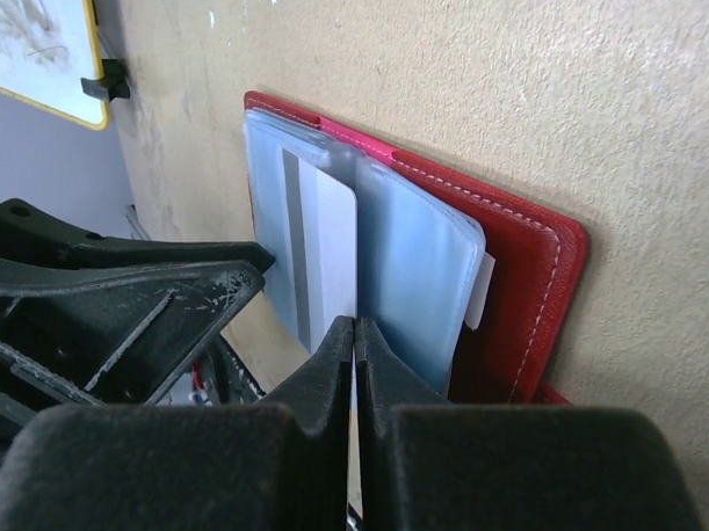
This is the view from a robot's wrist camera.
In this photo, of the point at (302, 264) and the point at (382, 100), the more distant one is the point at (302, 264).
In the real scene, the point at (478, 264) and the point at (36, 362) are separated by 0.162 m, point to point.
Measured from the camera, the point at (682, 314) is 0.077 m away.
